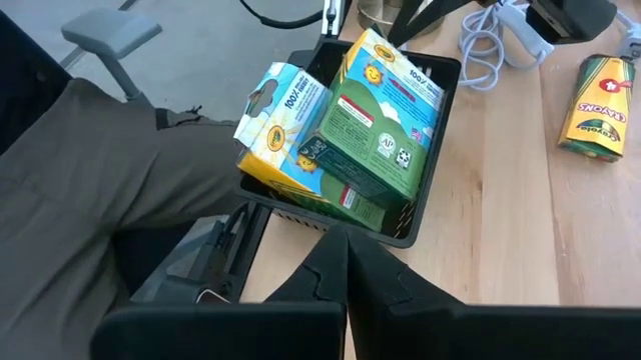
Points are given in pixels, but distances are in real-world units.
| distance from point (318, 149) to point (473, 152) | 14.4 centimetres |
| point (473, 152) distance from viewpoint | 25.8 centimetres |
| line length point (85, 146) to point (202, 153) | 19.8 centimetres |
